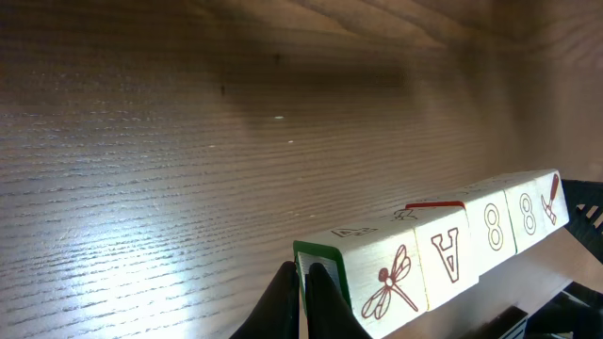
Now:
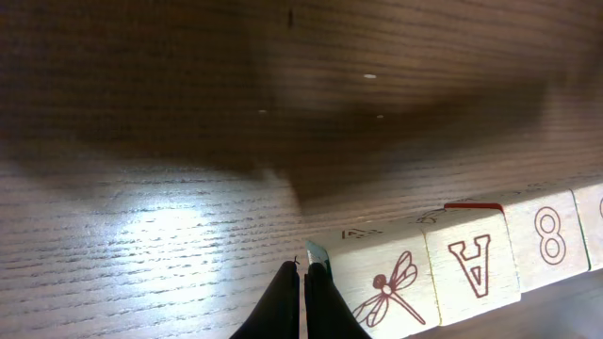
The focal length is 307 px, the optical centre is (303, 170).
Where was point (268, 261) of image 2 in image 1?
[227, 249]
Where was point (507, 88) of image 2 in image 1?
[378, 113]
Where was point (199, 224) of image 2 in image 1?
[176, 225]
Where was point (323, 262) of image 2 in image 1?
on the gripper
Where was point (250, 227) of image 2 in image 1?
[211, 225]
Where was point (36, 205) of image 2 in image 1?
[70, 220]
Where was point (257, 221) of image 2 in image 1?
[216, 220]
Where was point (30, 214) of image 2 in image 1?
[67, 226]
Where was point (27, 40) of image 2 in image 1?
[70, 120]
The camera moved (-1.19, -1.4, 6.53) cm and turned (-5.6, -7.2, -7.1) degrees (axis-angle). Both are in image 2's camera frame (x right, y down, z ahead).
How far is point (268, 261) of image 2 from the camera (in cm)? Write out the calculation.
Same point in image 1: (227, 249)
Lens distortion: small
Corrected for the turn = (227, 249) rotated by (5.6, 7.2, 7.1) degrees = (261, 209)
Disparity in y = 209 − 261 = -52 px
Pixels from centre = 209 − 170 = 39 px
Depth = (focal length × move down − pixels from centre × move ahead) ÷ disparity = (307 × (-1.4) − 39 × 6.53) ÷ (-52) = (-429.8 − 254.67) ÷ (-52) = -684.47 ÷ (-52) = 13.2 cm
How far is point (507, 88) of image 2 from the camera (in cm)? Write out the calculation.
Same point in image 1: (378, 113)
Lens distortion: small
Corrected for the turn = (378, 113) rotated by (5.6, 7.2, 7.1) degrees = (432, 91)
Disparity in x = 432 − 507 = -75 px
Pixels from centre = 432 − 303 = 129 px
Depth = (focal length × move right − pixels from centre × move ahead) ÷ disparity = (307 × (-1.19) − 129 × 6.53) ÷ (-75) = (-365.33 − 842.37) ÷ (-75) = -1207.7 ÷ (-75) = 16.1 cm
